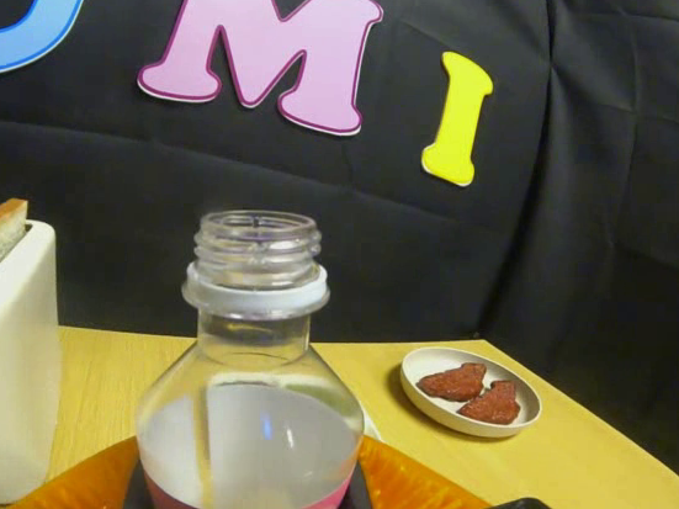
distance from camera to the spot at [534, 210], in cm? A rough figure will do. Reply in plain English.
The camera is separated from the spot at [534, 210] by 102 centimetres.

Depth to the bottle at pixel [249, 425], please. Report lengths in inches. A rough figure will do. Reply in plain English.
The bottle at pixel [249, 425] has a depth from the camera of 3 inches.

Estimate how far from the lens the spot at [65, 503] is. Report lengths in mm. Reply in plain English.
In camera coordinates, the spot at [65, 503] has a depth of 66 millimetres.

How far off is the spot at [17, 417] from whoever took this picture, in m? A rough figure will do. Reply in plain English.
The distance between the lens and the spot at [17, 417] is 0.15 metres.

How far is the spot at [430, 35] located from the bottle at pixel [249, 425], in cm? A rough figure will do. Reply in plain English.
The direct distance between the spot at [430, 35] and the bottle at pixel [249, 425] works out to 83 centimetres.

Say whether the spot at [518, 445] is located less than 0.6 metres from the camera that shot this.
Yes.

